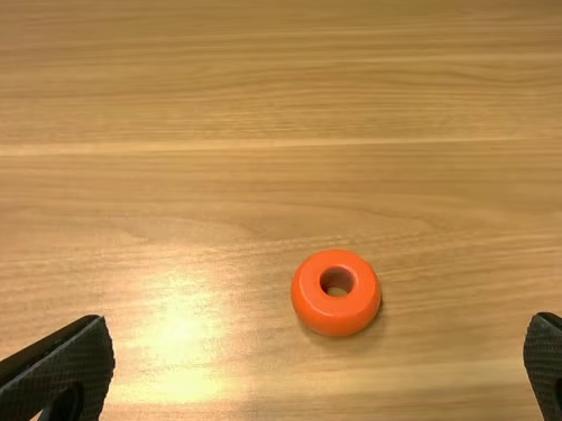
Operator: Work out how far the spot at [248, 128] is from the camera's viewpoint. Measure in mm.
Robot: 315 mm.
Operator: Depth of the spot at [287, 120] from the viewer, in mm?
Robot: Close to 320 mm.
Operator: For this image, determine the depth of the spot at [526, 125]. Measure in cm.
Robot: Looks like 31.0 cm.
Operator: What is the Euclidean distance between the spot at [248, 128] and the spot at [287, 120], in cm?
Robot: About 2.9 cm apart.
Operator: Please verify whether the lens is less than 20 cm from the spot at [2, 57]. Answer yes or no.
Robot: No.
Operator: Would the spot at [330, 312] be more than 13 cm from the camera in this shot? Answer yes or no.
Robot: Yes.
